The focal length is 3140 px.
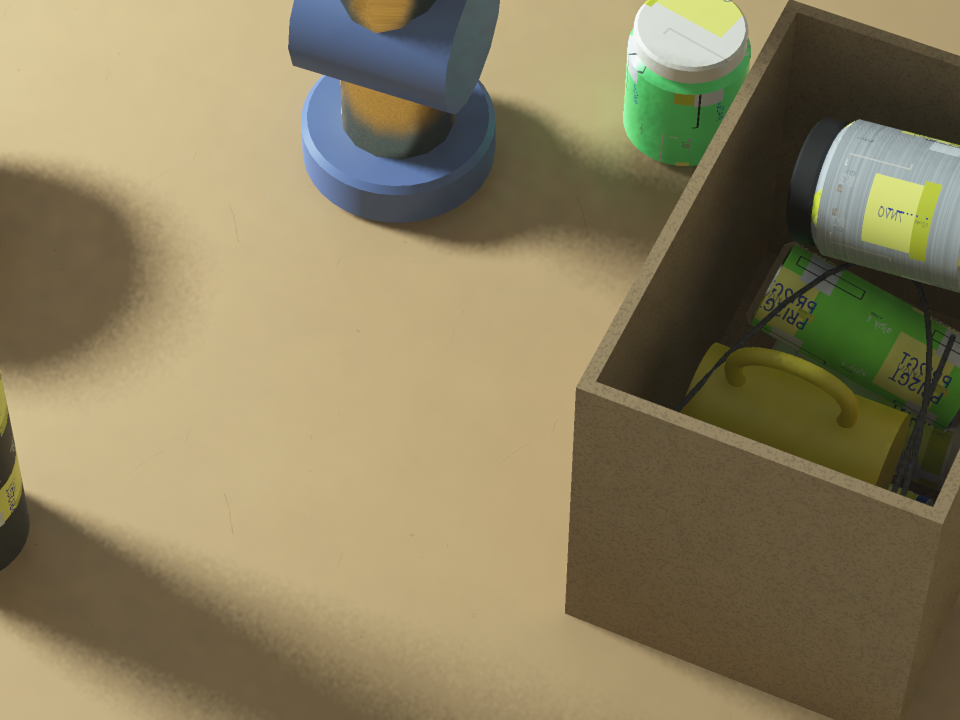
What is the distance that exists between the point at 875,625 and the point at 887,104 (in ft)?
1.043

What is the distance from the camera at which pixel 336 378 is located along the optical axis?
1.894 meters

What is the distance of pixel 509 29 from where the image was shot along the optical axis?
206.3cm

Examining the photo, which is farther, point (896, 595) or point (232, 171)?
point (232, 171)

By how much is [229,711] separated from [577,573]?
0.209 meters

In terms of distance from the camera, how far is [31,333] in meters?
1.913

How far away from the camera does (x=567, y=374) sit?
74.67 inches

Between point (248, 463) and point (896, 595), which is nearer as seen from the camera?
point (896, 595)

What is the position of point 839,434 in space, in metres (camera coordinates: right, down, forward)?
(0.193, 0.040, 1.693)

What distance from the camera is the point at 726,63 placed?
192.3cm

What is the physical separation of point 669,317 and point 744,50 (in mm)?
264

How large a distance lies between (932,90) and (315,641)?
468mm

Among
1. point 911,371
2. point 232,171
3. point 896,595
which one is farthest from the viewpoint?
point 232,171

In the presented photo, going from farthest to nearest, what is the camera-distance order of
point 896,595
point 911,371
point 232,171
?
point 232,171
point 911,371
point 896,595

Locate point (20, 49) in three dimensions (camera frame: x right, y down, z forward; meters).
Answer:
(-0.300, -0.202, 2.051)

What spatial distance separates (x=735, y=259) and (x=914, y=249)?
0.183 metres

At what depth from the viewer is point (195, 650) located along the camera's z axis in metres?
1.781

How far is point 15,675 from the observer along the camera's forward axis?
1.770 m

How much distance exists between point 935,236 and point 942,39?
0.401 metres

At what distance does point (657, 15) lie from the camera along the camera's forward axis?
1944 millimetres

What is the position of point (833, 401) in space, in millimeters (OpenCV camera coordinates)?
(192, 23, 1705)

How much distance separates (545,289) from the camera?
1.935m
